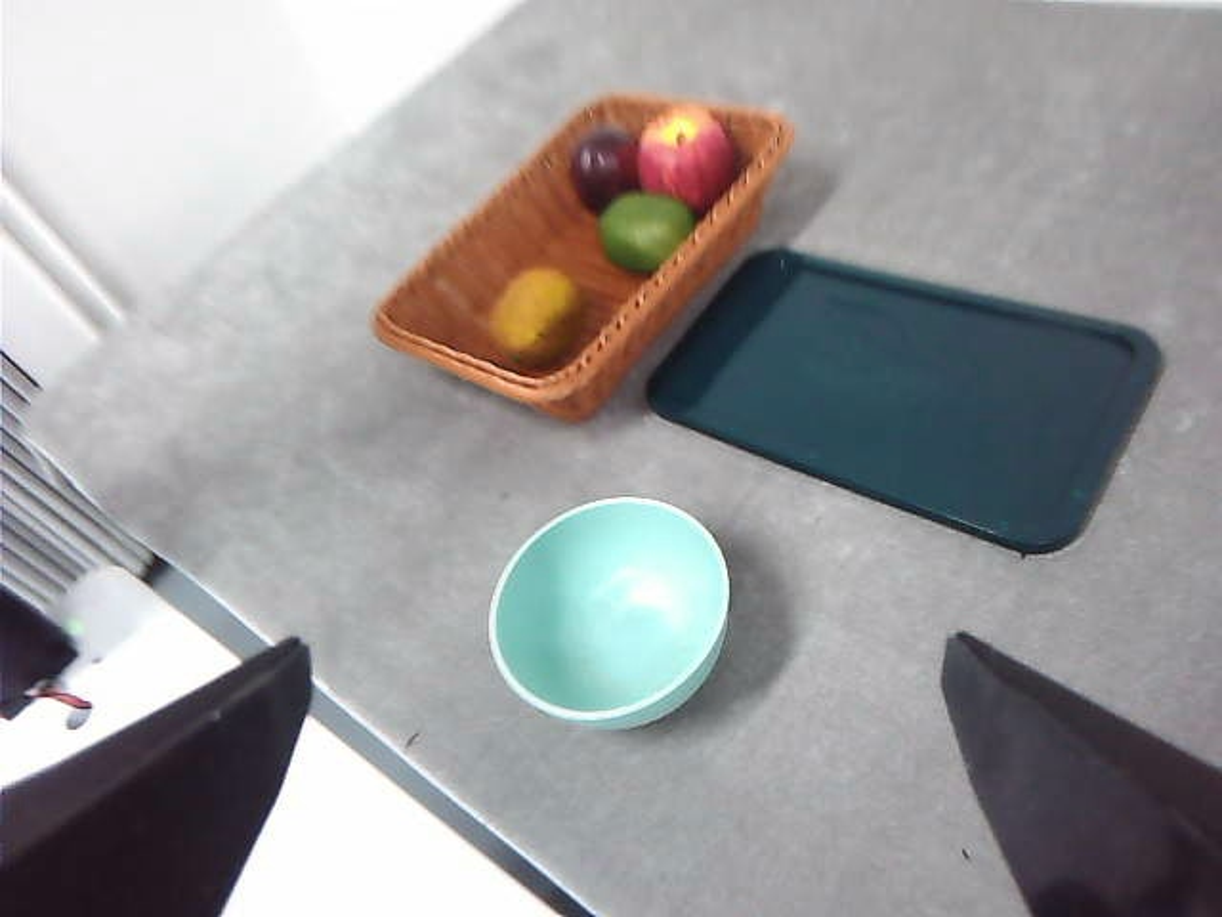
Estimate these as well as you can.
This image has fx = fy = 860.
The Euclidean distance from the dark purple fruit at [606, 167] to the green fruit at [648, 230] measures 8.1 cm.
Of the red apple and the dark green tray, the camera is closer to the dark green tray.
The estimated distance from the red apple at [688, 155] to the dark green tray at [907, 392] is 22.8 cm.
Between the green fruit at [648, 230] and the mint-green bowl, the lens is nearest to the mint-green bowl.
